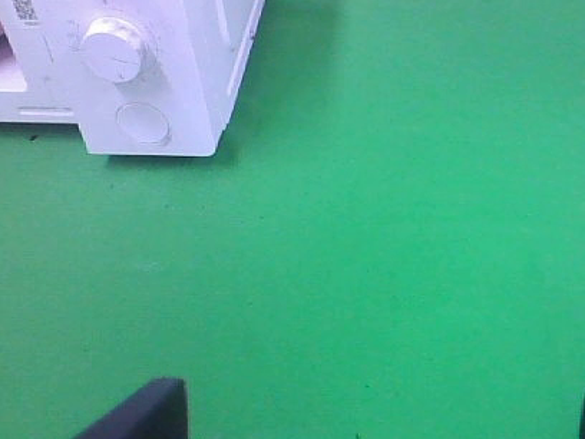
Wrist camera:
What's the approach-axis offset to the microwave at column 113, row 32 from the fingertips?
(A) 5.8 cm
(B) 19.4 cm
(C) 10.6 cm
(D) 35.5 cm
(D)
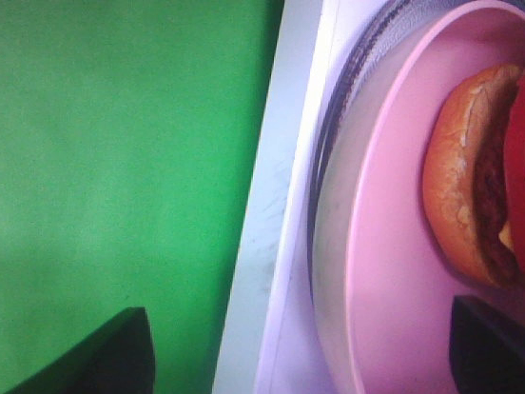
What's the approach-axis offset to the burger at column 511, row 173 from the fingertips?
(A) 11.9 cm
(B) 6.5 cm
(B)
